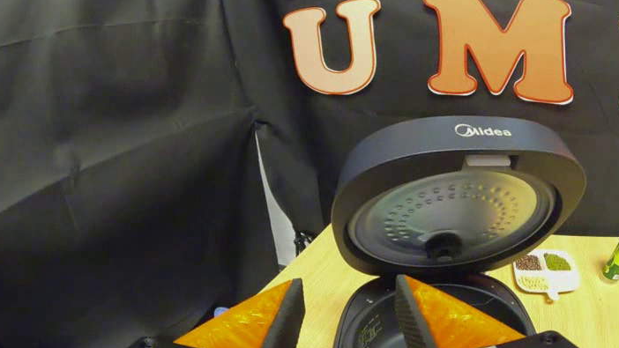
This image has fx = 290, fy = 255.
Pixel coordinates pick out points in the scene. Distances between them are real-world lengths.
how far is it the point at [564, 99] to the point at [474, 139]
A rough figure will do. Answer in a sentence. The estimated distance from the point at [474, 139] to the point at [564, 99] is 0.58 m.
Which is nearer to us in this shot, the point at [239, 138] or the point at [562, 293]? Answer in a sentence. The nearer to the camera, of the point at [239, 138] and the point at [562, 293], is the point at [562, 293].
Let me check the distance from the point at [376, 55] to the point at [239, 138]. A rough figure will do. Answer in a sentence. The actual distance between the point at [376, 55] and the point at [239, 138] is close to 0.61 m.
